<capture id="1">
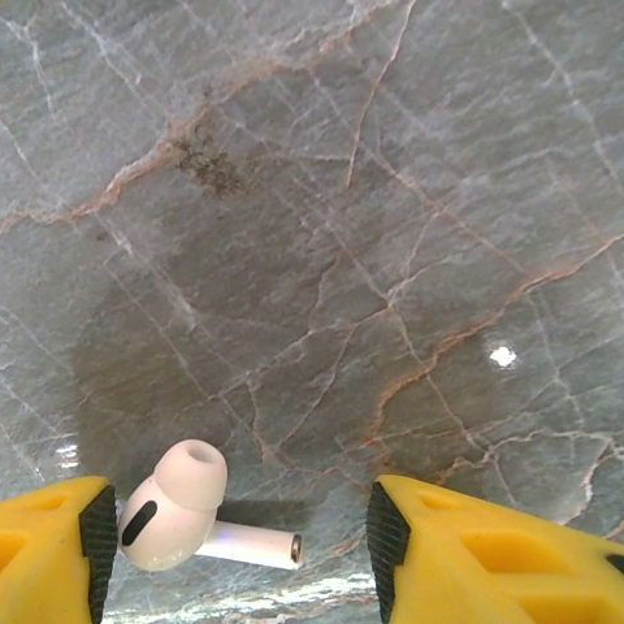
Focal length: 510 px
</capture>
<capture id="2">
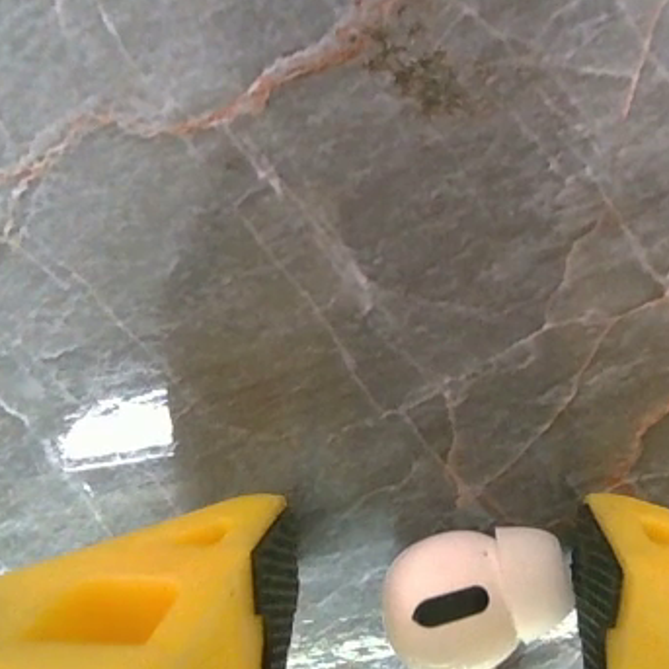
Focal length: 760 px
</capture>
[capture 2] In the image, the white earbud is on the right.
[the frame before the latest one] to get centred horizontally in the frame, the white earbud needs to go right.
